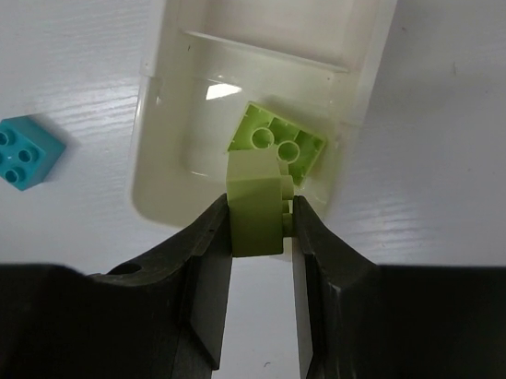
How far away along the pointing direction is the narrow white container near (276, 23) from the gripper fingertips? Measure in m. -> 0.110 meters.
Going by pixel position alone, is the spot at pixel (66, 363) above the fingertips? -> No.
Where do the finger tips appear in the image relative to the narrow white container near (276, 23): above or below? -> Below.
